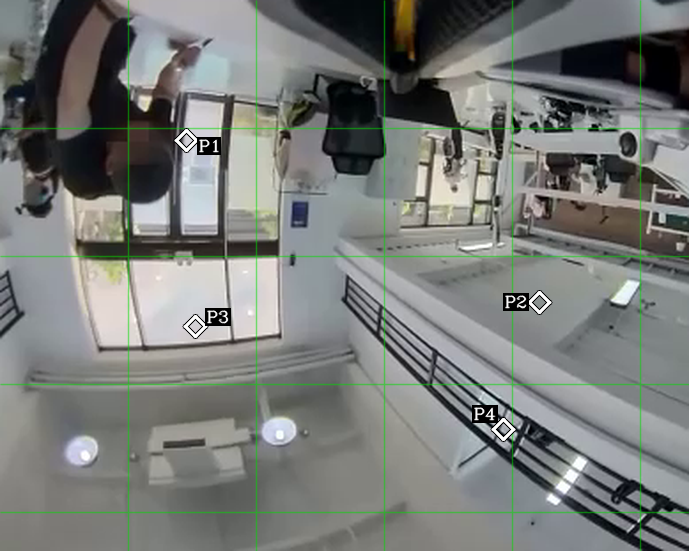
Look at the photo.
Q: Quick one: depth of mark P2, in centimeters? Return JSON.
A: {"answer_cm": 270}
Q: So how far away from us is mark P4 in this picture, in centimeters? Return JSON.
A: {"answer_cm": 259}
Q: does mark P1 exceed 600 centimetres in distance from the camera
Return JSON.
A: {"answer": false}
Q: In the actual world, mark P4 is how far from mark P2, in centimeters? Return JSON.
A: {"answer_cm": 154}
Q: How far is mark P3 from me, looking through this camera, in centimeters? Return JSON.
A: {"answer_cm": 485}
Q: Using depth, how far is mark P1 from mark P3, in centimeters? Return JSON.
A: {"answer_cm": 318}
